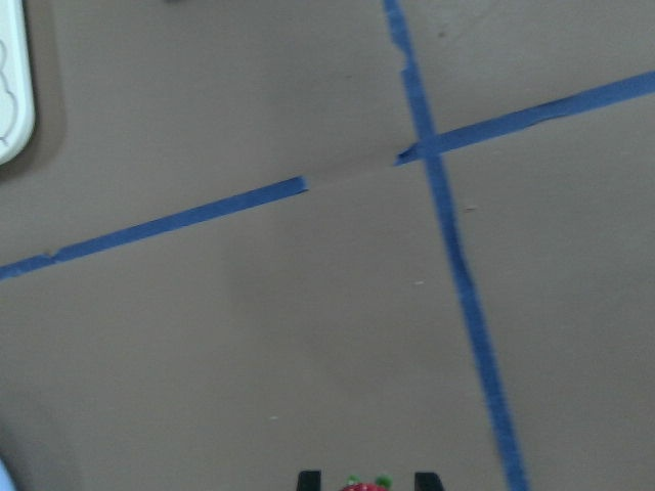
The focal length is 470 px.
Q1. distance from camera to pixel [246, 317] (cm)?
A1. I'd say 27.5 cm.

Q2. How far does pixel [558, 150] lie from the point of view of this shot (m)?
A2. Maybe 0.230 m.

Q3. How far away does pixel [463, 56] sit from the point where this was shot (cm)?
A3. Its depth is about 24.7 cm.

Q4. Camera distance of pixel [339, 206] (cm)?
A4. Approximately 26.2 cm.

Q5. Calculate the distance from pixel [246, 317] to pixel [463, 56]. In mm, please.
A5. That's roughly 186 mm.

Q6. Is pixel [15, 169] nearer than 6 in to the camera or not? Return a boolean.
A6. False

